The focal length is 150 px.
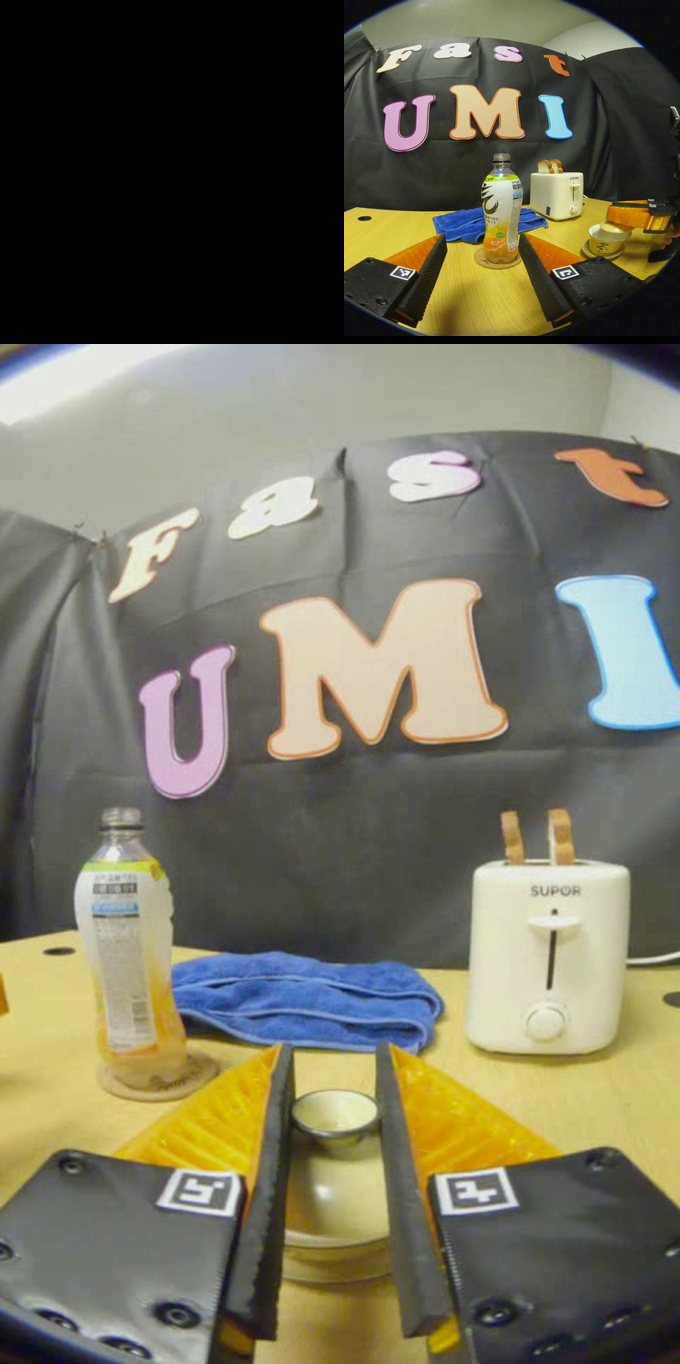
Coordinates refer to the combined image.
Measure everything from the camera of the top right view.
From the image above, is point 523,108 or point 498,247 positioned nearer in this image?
point 498,247

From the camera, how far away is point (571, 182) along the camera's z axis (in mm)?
412

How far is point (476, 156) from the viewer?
0.64 metres

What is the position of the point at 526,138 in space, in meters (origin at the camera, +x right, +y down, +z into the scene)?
(0.075, -0.161, 0.719)

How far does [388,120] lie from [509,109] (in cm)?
59.6

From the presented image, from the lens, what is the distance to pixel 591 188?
92.4 cm

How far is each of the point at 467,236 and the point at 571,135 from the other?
0.80 metres

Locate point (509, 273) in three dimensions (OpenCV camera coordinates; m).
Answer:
(0.006, 0.193, 0.187)

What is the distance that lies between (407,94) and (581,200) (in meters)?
0.90

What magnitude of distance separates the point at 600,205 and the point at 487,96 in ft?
2.61

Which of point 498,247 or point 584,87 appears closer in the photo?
point 498,247

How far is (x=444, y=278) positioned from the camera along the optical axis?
152 mm

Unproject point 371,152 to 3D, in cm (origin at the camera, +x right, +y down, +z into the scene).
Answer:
(-65.6, -8.9, 46.9)

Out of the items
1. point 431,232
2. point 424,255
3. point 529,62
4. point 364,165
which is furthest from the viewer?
point 529,62

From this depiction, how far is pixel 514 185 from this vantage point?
0.20 metres

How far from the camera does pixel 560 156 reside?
78.9cm

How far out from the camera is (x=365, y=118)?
44.0 cm

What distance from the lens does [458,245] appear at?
10.77 inches

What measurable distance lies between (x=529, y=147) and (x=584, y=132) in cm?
43.4

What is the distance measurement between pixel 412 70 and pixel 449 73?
0.23 m

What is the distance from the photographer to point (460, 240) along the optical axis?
0.30m

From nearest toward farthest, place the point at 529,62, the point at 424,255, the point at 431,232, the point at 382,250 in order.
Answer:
the point at 424,255 < the point at 382,250 < the point at 431,232 < the point at 529,62
